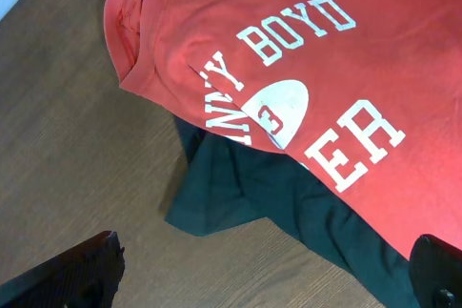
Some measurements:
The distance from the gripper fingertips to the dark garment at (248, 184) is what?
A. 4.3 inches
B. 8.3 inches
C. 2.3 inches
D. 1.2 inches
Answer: B
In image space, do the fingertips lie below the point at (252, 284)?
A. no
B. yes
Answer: A
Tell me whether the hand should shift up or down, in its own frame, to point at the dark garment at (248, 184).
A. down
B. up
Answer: A
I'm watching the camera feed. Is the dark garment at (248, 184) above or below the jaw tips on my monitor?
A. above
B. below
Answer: A
